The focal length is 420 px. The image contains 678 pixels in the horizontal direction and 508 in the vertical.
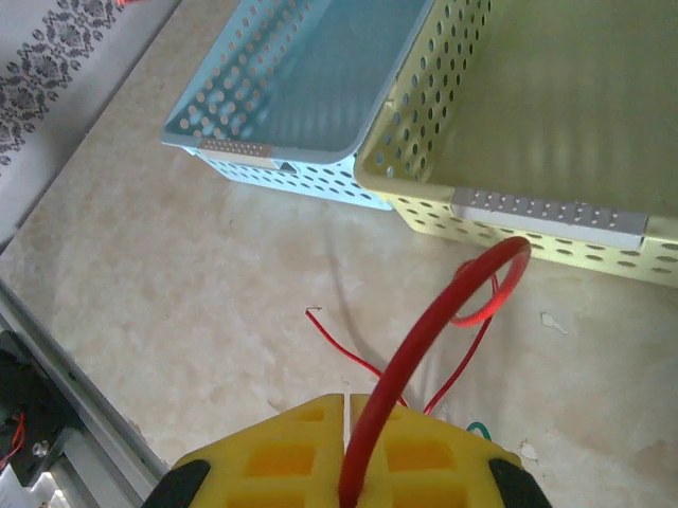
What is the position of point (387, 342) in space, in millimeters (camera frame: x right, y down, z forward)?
(32, 56, 278)

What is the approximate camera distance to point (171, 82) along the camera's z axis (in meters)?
0.56

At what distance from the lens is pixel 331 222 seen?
1.114 feet

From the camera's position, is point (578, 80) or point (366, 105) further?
point (366, 105)

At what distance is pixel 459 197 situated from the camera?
0.20 metres

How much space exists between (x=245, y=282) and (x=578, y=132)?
0.893 ft

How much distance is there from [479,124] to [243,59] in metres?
0.23

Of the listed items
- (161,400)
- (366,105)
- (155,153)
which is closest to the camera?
(161,400)

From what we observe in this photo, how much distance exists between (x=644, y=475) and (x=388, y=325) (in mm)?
153

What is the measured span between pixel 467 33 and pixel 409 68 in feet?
0.29

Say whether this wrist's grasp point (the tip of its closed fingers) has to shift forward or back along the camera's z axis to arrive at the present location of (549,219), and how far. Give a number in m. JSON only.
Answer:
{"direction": "forward", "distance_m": 0.084}

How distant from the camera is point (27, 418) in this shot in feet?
1.27

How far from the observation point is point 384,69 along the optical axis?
0.38m

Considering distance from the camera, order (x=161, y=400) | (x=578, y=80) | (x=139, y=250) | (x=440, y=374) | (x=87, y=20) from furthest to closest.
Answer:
(x=87, y=20) → (x=139, y=250) → (x=161, y=400) → (x=578, y=80) → (x=440, y=374)

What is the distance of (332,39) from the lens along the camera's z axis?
43.3 centimetres

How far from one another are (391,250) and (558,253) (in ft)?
0.37

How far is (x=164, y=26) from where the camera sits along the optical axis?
2.130ft

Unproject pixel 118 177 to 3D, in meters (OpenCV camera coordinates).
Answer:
(-0.279, -0.103, 0.522)

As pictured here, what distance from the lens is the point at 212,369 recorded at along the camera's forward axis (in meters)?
0.33

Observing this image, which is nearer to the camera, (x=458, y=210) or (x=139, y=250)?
(x=458, y=210)

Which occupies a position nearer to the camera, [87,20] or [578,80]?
[578,80]

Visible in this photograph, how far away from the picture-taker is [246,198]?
15.64 inches

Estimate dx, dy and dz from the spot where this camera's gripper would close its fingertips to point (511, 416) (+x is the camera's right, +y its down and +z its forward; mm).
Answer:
(94, 52, 135)

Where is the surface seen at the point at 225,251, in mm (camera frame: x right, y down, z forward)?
(-104, -7, 381)

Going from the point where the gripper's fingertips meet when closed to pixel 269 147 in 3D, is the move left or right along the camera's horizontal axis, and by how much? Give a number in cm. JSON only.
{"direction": "left", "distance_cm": 4.7}

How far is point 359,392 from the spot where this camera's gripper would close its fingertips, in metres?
0.19

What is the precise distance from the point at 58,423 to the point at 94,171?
331 mm
